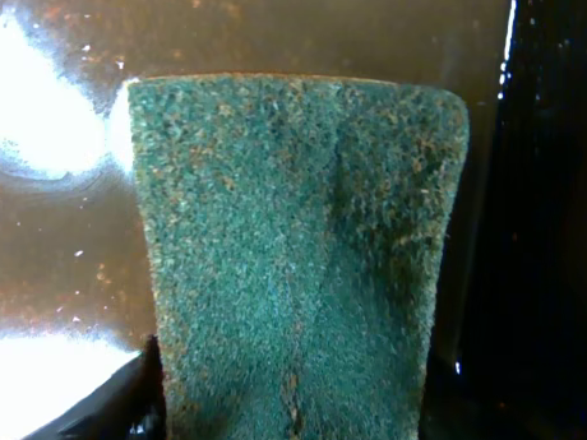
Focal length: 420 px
<question>What is the distance between the sponge located at (294, 254) and the surface at (155, 42), measured point to point? No need to be exact.</question>
<answer>Measured point to point, the sponge located at (294, 254) and the surface at (155, 42) are 5 cm apart.</answer>
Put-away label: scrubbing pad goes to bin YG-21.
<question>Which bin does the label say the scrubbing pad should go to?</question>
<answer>Bin YG-21</answer>
<question>Are the camera and the sponge located at (294, 254) separated by more than 4 cm?</question>
<answer>yes</answer>
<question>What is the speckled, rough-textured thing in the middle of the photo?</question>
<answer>A green scouring pad or sponge</answer>
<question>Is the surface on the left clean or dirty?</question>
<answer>It looks dirty, with small specks and crumbs on it.</answer>
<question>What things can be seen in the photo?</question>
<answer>A worn green scouring pad, a shiny brown surface with specks on it, and dark gripper parts at the bottom edge.</answer>
